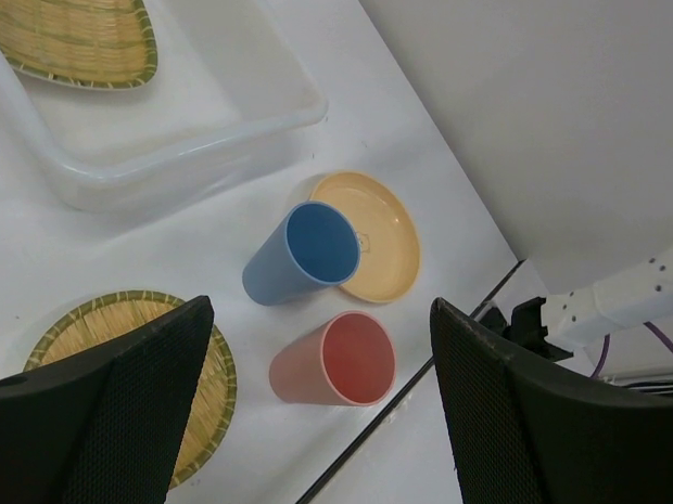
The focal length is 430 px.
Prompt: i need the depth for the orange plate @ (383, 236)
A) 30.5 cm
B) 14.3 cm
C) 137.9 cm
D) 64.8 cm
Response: D

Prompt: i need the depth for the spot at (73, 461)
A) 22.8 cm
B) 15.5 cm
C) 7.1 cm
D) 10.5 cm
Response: C

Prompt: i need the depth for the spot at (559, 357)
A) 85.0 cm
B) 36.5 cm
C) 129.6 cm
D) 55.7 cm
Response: D

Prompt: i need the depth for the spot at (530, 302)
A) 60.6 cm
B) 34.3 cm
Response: A

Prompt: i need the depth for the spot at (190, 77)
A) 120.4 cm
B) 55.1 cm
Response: B

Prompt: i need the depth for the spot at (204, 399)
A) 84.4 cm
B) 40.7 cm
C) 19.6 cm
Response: B

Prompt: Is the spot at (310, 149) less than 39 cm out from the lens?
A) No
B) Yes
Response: A

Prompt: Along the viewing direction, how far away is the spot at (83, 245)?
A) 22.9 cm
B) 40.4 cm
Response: B

